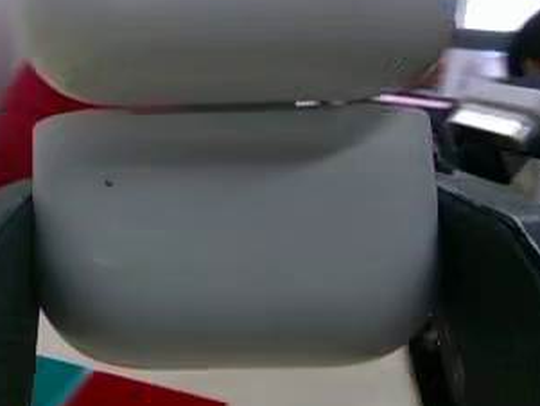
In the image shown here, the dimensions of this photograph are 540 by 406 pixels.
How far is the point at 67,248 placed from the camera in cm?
8.7

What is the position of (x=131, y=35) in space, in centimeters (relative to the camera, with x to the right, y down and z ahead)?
(-1.6, -1.9, 7.7)

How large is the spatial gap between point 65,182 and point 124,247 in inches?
0.44

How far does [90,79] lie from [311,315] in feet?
0.128

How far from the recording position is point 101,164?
87mm

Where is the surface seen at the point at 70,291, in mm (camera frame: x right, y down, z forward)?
(-25, 11, 87)

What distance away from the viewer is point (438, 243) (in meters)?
0.094

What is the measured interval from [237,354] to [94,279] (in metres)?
0.020

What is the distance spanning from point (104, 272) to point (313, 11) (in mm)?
40

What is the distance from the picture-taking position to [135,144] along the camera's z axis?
8.7 centimetres

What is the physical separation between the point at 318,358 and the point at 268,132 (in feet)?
0.095

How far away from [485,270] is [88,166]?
0.048m

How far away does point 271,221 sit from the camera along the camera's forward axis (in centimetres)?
8.9

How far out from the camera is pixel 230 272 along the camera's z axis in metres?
0.088

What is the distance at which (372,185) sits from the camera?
0.294 feet

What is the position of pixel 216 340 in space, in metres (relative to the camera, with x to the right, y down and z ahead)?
(-0.007, 0.017, 0.089)

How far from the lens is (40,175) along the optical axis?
0.293 feet

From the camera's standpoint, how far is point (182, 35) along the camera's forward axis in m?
0.078
